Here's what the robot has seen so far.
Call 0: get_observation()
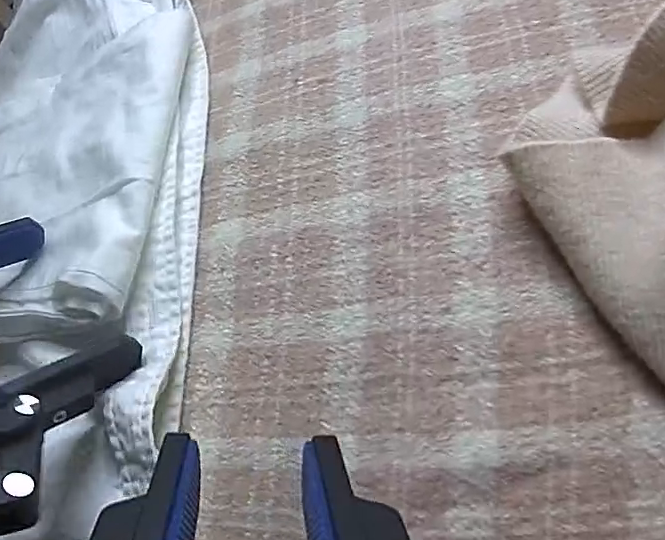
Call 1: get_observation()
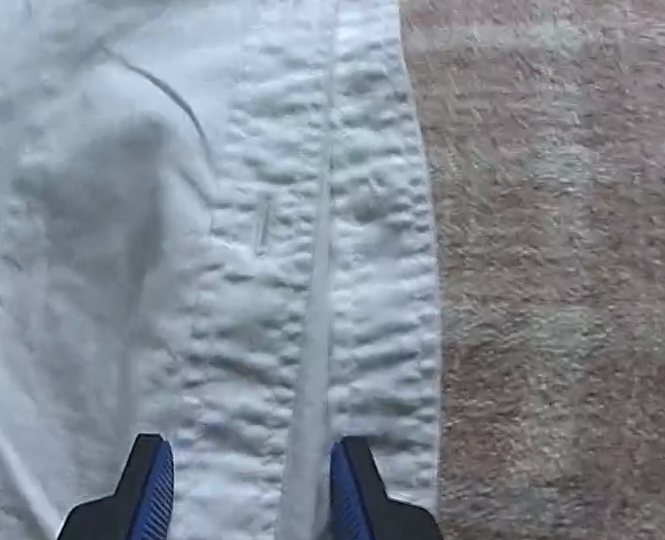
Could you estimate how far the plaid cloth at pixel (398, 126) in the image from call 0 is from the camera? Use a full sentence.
From the look of it, the plaid cloth at pixel (398, 126) in the image from call 0 is 20.7 centimetres from the camera.
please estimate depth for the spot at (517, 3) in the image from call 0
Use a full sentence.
Along the camera's viewing axis, the spot at (517, 3) in the image from call 0 is 20.6 centimetres out.
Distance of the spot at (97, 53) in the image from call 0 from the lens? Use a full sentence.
Relative to the camera, the spot at (97, 53) in the image from call 0 sits at a depth of 28.1 centimetres.
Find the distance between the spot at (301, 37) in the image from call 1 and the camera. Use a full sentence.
Relative to the camera, the spot at (301, 37) in the image from call 1 sits at a depth of 15.9 centimetres.
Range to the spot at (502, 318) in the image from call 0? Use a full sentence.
The spot at (502, 318) in the image from call 0 appears at a camera distance of 16.6 centimetres.
